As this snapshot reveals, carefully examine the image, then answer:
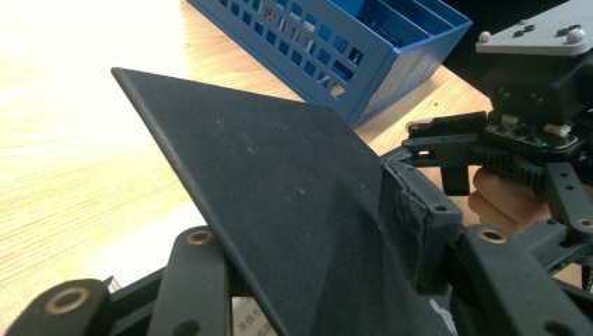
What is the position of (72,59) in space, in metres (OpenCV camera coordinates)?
(-0.168, -0.081, 0.226)

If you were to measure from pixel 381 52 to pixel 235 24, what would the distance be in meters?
0.163

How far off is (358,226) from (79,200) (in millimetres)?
152

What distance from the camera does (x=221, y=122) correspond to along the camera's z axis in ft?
0.291

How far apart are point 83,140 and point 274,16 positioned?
0.197 m

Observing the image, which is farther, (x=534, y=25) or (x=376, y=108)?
(x=376, y=108)

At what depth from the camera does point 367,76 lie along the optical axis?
0.817 feet

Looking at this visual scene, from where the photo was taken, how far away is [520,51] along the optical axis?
0.149m

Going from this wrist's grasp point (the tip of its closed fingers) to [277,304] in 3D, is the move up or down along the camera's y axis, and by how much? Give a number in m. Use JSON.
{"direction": "down", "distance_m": 0.020}

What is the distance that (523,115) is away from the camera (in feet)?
0.558

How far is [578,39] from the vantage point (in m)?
0.128

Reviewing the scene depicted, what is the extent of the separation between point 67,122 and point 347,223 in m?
0.193

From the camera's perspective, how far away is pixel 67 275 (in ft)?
0.462

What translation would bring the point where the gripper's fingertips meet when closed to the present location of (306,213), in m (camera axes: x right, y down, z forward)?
(-0.007, 0.007, -0.026)

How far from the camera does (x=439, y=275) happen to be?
3.04 inches

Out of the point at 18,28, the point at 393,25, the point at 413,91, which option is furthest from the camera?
the point at 413,91

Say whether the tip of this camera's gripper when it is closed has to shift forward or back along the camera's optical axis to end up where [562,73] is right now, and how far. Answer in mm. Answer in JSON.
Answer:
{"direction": "forward", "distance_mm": 27}

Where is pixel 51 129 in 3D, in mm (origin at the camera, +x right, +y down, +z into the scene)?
(-150, -23, 184)

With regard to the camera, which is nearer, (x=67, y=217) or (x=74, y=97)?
(x=67, y=217)

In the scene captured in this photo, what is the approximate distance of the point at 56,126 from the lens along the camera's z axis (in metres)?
0.187

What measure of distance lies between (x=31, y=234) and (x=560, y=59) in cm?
26.9

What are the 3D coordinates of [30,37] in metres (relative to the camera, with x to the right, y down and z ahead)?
(-0.199, -0.098, 0.226)

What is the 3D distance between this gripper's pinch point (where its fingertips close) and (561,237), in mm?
110

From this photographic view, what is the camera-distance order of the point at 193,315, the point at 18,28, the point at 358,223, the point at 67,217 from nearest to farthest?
1. the point at 193,315
2. the point at 358,223
3. the point at 67,217
4. the point at 18,28

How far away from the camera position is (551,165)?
0.157 meters

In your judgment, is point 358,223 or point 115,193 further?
point 115,193
